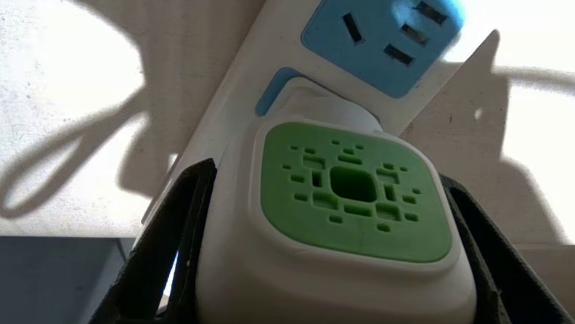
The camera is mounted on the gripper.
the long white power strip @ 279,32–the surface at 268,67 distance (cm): 1.0
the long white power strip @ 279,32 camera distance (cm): 13.4
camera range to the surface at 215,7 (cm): 15.5
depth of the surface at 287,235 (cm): 7.7
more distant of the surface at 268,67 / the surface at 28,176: surface at 28,176
